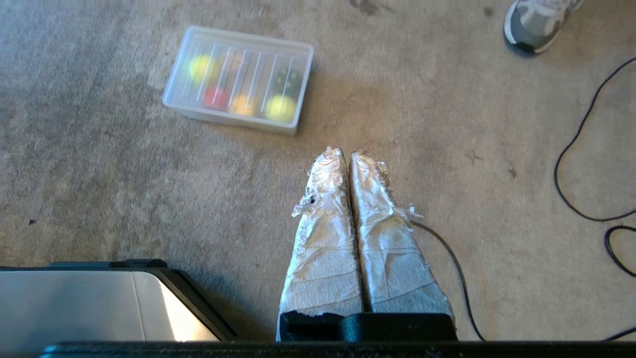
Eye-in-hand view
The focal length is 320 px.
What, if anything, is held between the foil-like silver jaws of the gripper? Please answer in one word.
Nothing
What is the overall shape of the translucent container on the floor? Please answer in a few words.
A rectangular box
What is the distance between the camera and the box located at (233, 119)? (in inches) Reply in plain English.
Along the camera's viewing axis, the box located at (233, 119) is 25.5 in out.
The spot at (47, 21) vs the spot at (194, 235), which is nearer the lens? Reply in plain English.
Weighing the spot at (47, 21) against the spot at (194, 235) for camera distance, the nearer is the spot at (194, 235).
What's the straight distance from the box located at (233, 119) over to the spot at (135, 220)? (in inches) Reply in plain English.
Taking depth into account, the box located at (233, 119) and the spot at (135, 220) are 11.5 in apart.
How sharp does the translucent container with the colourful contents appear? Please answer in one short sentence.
The container and its contents appear somewhat blurred.
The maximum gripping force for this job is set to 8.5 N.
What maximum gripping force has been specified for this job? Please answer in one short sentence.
The maximum gripping force is 8.5 N.
